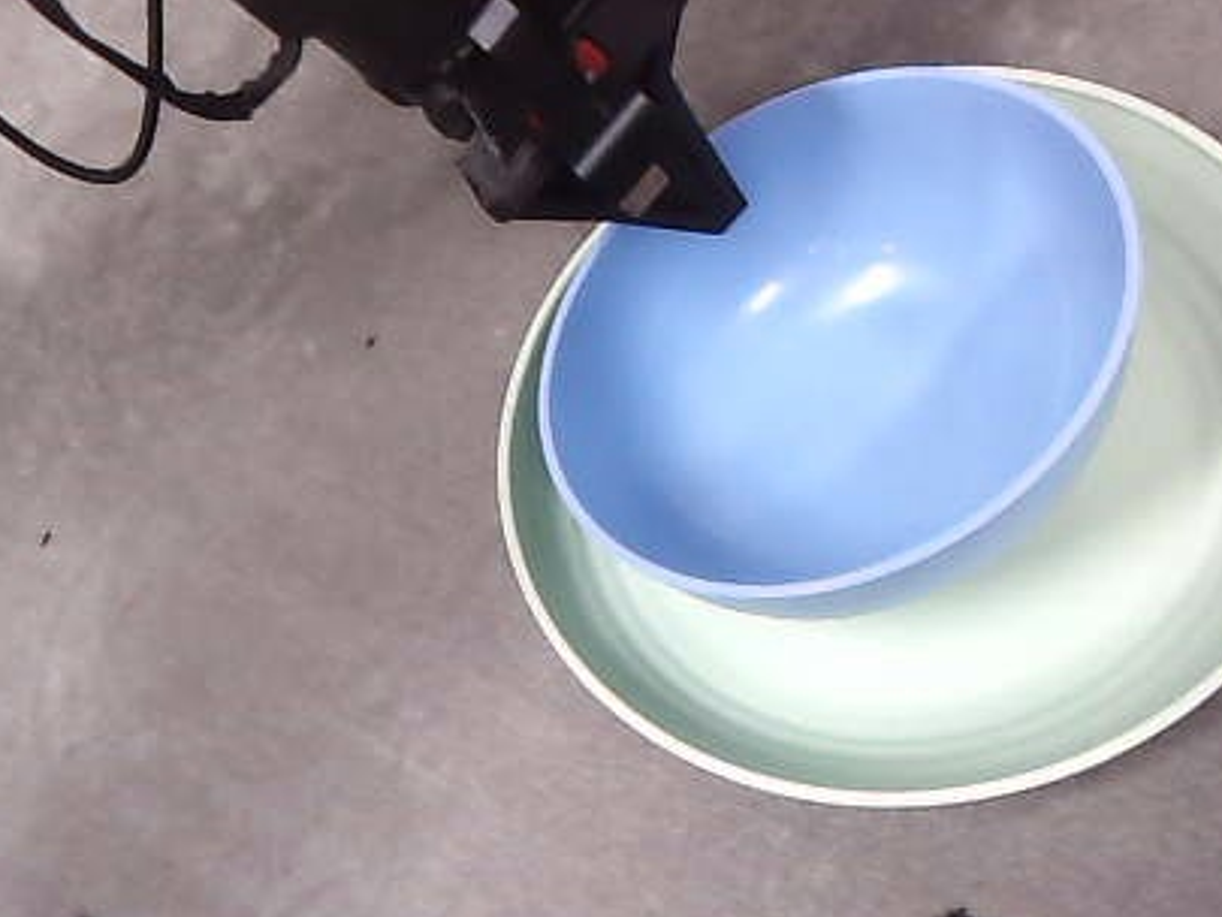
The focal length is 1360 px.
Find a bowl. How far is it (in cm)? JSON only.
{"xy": [843, 339], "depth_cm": 36.3}
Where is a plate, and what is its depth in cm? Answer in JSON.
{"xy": [1220, 520], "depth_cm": 31.6}
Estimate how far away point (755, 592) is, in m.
0.297
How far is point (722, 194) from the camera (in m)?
0.338
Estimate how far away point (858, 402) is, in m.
0.359
